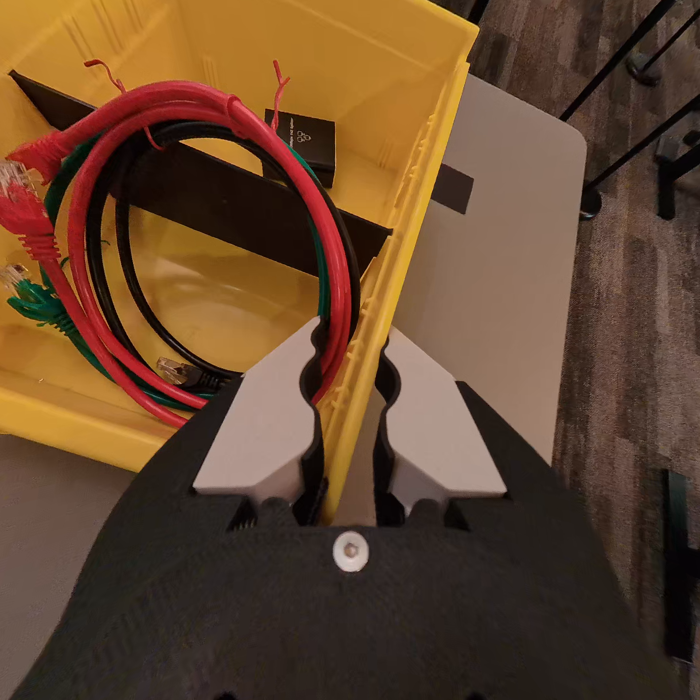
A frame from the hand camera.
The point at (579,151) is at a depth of 0.332 m.
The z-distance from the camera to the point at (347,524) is 0.185 m.
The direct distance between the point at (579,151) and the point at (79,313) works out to 0.486 m.
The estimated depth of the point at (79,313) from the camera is 0.153 m.
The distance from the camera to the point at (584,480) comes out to 1.011 m.
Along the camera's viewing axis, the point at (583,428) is 1.064 m out.
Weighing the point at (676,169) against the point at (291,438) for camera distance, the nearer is the point at (291,438).
